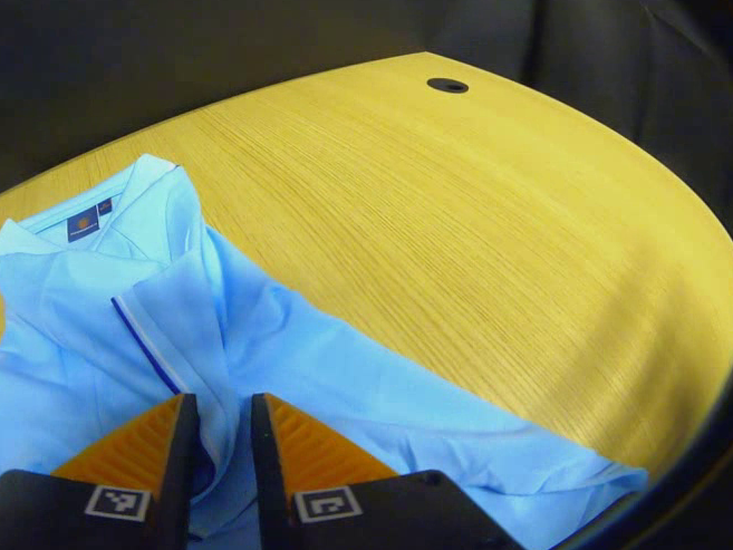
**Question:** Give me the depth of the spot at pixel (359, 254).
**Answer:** 19.9 centimetres

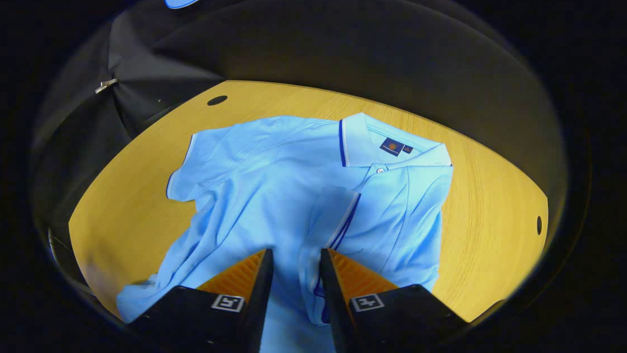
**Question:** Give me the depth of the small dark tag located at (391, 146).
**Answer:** 24.7 centimetres

